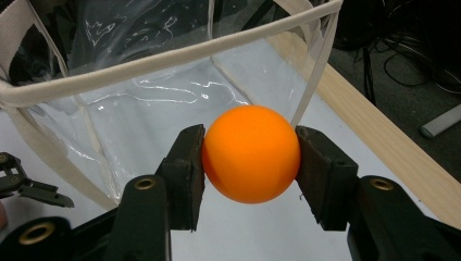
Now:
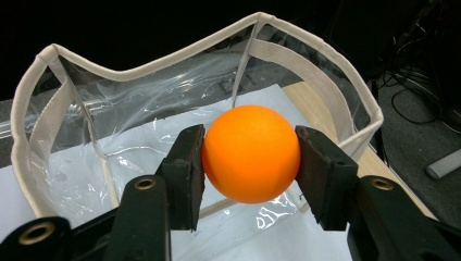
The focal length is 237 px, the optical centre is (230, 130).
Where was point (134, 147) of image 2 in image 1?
[113, 94]
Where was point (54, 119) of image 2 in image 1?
[10, 31]
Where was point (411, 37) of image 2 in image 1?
[401, 0]
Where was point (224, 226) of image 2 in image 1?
hidden
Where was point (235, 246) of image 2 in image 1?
hidden
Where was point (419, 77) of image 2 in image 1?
[410, 41]
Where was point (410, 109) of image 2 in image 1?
[403, 73]
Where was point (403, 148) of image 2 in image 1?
[397, 111]
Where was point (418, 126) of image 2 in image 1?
[411, 89]
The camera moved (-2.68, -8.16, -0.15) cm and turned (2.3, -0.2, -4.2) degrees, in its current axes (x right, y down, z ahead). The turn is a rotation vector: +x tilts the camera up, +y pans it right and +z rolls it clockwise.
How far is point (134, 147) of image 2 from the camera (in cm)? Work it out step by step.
Match in image 1: (113, 94)
Lens distortion: small
Corrected for the turn = (113, 94) rotated by (-2.3, 0.2, 4.2) degrees = (117, 95)
Disparity in y = 95 - 147 = -52 px
Pixels from centre = 95 - 130 = -35 px
Depth = (focal length · move down - pixels from centre · move ahead) / disparity = (237 · (-8.16) - (-35) · (-0.15)) / (-52) = (-1933.92 - 5.25) / (-52) = -1939.17 / (-52) = 37.3 cm
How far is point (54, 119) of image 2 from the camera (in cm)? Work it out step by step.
Match in image 1: (10, 31)
Lens distortion: small
Corrected for the turn = (10, 31) rotated by (-2.3, 0.2, 4.2) degrees = (23, 27)
Disparity in y = 27 - 119 = -92 px
Pixels from centre = 27 - 130 = -103 px
Depth = (focal length · move down - pixels from centre · move ahead) / disparity = (237 · (-8.16) - (-103) · (-0.15)) / (-92) = (-1933.92 - 15.45) / (-92) = -1949.37 / (-92) = 21.2 cm
